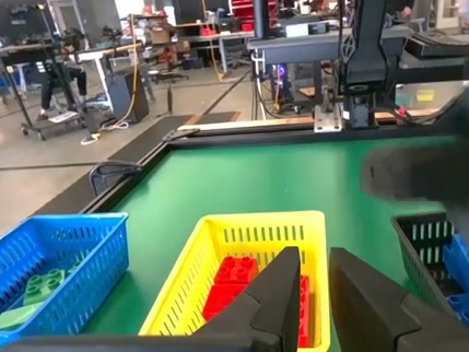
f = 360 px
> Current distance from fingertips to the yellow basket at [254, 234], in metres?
0.225
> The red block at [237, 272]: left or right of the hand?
left
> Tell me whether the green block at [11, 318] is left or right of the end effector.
left
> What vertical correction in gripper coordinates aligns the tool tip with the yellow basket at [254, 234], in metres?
0.087 down
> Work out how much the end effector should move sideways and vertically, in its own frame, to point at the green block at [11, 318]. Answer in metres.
0.222 left, 0.124 down
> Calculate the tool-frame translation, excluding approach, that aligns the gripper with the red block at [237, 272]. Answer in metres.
0.050 left, 0.110 down
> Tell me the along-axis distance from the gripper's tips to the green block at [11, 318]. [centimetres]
12.7
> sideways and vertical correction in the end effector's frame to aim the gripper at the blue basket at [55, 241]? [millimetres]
254 left, 113 down
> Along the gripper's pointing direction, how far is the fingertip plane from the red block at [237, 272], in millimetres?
173
